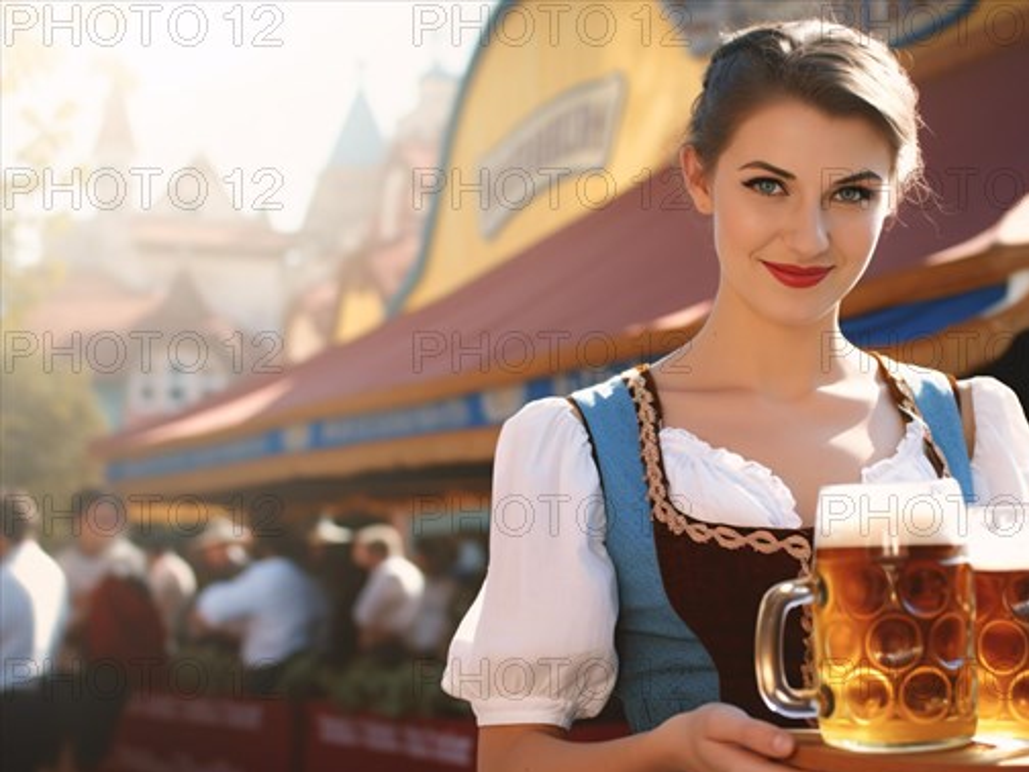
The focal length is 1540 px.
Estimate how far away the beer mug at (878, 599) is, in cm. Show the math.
Edge pixels: (864, 484), (864, 753)
Actual span ~ 19.7 cm
Span in pixels = 753 - 484 = 269 px
Distance from the camera = focal length * actual span / span in pixels = 1540 * 19.7 / 269 = 112.8 cm
